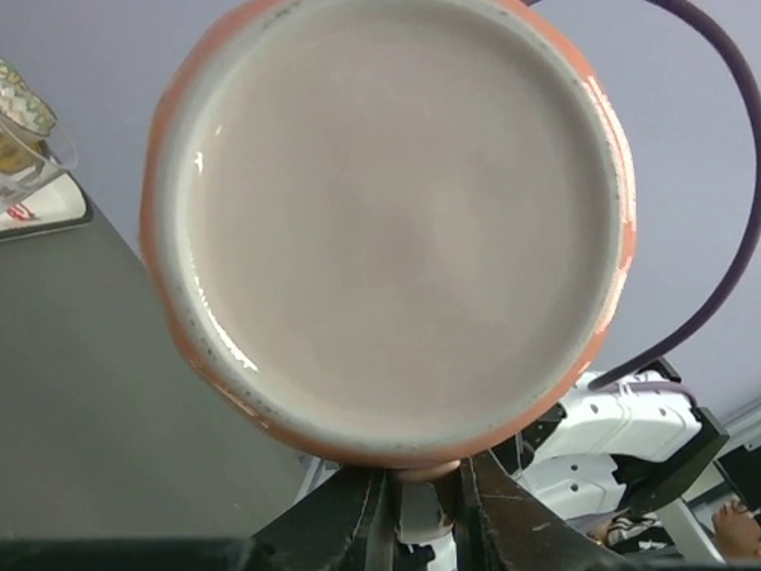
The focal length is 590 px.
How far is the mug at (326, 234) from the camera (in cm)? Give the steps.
Physical size ~ 7.1 cm
Edge pixels: (140, 234), (635, 234)
Size in pixels = 635 - 140 = 495 px
Distance from the camera = focal length * physical size / size in pixels = 590 * 7.1 / 495 = 8.5 cm
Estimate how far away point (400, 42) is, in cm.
7.9
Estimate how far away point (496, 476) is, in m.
0.106
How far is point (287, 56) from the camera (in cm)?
7.9
